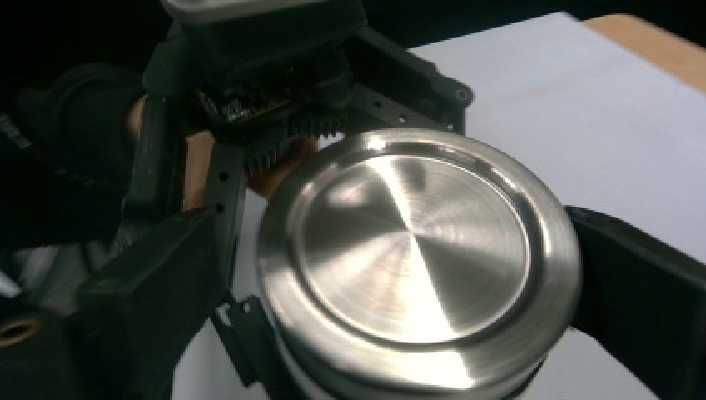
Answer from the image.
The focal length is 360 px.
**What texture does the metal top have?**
It has a brushed finish with circular rings and streaks of light radiating from the center.

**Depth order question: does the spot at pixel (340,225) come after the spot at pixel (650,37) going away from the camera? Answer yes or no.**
No

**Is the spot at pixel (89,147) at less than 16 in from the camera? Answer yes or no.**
Yes

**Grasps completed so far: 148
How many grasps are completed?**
148 grasps have been completed so far.

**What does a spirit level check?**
Whether a surface is level

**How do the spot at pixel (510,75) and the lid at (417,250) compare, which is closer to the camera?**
The lid at (417,250)

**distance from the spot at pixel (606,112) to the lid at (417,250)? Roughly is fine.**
About 15 in

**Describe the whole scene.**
A round, shiny metal object sits between the dark jaws of a gripper. Toothed gears and linkages of a dark mechanism are visible behind it. A white surface lies below, with a bit of tan surface at the upper right and a dark background.

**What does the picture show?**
It shows a round silver metal object between black gripper jaws above a white surface.

